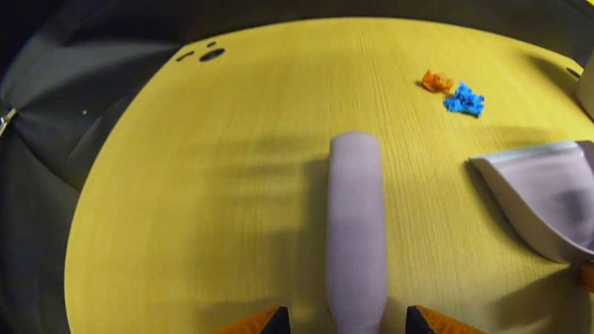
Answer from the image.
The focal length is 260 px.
Estimate the camera's range to the yellow desktop located at x=218, y=210. Reply in plain English.
210 millimeters or so.
Please report the distance between the lens and the broom located at x=355, y=241. Reply in plain English.
Somewhere near 132 millimeters.
is the point at x=233, y=136 further away than 400 millimeters from cam
No.
Give me the range from the camera to the point at x=518, y=183. Reply in plain English.
Roughly 164 millimeters from the viewpoint.
At what distance from the camera does the point at x=495, y=92 appear? Reply in plain English.
Close to 244 millimeters.
What's the camera depth reading for the point at x=315, y=294? Reply in plain English.
It's roughly 154 millimeters from the lens.
Tell me if the point at x=453, y=44 is beyond 540 millimeters from the camera.
No.
Camera-to-point at x=322, y=226 range? Reply in plain English.
Roughly 184 millimeters from the viewpoint.
